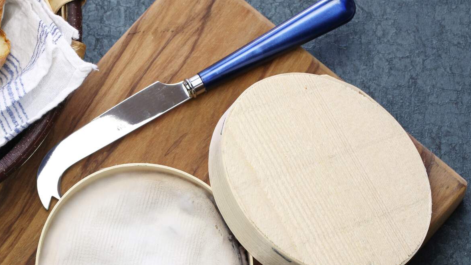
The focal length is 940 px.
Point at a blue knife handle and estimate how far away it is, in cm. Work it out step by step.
Pixel: (281, 37)
Endpoints: (194, 85), (353, 1)
Size in pixels = sqrt((353 - 194)^2 + (85 - 1)^2) = 180 px
True size: about 10.6 cm
Distance from the camera = focal length * true size / size in pixels = 940 * 10.6 / 180 = 55.4 cm
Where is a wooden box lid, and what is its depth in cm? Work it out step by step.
Pixel: (319, 182)
Endpoints: (234, 102), (405, 262)
Size in pixels = sqrt((405 - 234)^2 + (262 - 102)^2) = 234 px
True size: about 12.3 cm
Distance from the camera = focal length * true size / size in pixels = 940 * 12.3 / 234 = 49.4 cm
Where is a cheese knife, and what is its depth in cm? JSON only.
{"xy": [187, 89], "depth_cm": 54.5}
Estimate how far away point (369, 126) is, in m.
0.511
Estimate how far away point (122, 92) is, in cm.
55.7
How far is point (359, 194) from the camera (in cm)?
49.6
